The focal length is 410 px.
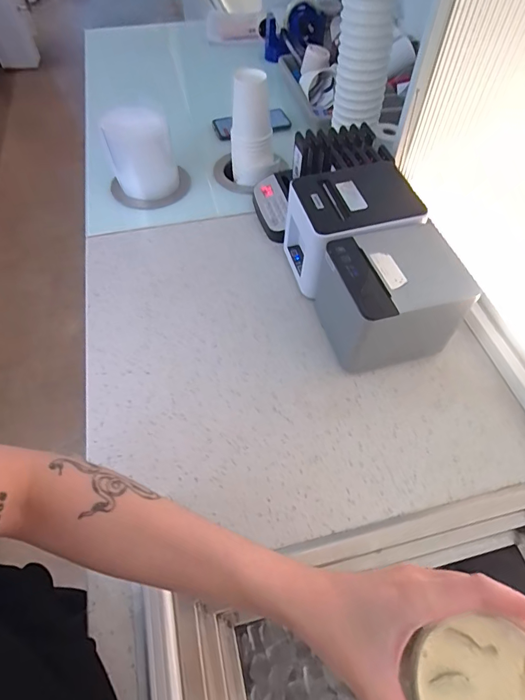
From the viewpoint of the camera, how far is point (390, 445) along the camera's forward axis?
1.580ft

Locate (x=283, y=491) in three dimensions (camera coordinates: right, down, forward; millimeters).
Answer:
(24, 162, 463)

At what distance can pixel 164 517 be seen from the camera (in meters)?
0.287

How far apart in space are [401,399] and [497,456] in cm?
12.7

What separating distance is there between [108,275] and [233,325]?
0.773 ft

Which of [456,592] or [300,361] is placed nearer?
[456,592]

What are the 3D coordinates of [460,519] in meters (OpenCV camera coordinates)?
(0.222, 0.190, 0.454)

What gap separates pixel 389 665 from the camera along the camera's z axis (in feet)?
0.767

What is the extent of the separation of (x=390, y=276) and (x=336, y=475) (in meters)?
0.240

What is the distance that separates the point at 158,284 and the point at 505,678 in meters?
0.576

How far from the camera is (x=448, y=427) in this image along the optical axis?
50.7 cm

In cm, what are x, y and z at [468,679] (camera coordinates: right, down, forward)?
(11.9, 19.1, 23.5)

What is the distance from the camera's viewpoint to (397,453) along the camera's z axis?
47.7 cm

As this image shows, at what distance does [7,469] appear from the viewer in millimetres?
269

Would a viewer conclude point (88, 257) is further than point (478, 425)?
Yes

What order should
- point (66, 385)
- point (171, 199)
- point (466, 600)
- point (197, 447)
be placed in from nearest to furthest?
point (466, 600), point (197, 447), point (171, 199), point (66, 385)

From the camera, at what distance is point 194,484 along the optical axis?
467mm

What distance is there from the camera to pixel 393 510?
45.7cm

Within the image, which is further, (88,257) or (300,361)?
(88,257)

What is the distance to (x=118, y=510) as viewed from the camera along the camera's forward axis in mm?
285

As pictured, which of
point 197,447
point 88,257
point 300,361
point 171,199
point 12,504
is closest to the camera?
point 12,504

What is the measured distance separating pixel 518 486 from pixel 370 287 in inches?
11.29

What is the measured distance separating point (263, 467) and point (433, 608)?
0.254 metres
